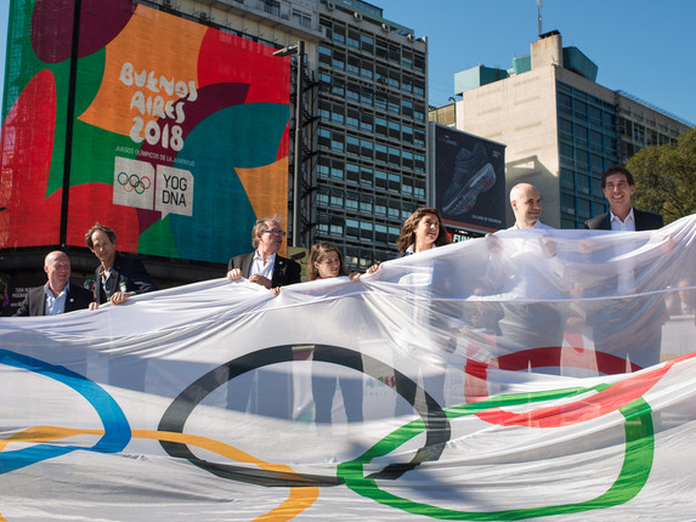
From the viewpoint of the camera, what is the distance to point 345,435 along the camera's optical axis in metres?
4.18

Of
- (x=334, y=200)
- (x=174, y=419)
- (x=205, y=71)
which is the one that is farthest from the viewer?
(x=334, y=200)

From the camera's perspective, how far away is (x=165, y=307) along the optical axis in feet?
15.7

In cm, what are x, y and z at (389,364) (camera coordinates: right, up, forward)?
(25, -64, 438)

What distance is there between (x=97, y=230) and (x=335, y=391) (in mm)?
2077

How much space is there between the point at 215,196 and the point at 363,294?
2847 centimetres

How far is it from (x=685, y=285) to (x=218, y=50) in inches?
1282

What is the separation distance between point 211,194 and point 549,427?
29629mm

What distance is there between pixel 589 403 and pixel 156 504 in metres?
2.24

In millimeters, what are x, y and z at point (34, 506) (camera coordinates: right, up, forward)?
(-1520, -1193, 3472)

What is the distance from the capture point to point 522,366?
4.09m

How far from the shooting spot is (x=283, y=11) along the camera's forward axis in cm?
4750

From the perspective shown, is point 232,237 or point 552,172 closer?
point 232,237

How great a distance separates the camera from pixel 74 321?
15.6 feet

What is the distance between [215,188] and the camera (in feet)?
106

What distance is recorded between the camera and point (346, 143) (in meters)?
50.7

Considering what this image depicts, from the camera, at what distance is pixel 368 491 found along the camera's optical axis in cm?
365

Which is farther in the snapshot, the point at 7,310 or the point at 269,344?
the point at 7,310

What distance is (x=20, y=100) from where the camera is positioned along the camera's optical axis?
1189 inches

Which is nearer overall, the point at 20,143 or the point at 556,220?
the point at 20,143

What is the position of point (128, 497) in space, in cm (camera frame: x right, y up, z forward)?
(-110, -118, 357)

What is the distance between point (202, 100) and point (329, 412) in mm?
30371

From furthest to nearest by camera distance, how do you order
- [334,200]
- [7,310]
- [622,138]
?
[622,138] → [334,200] → [7,310]
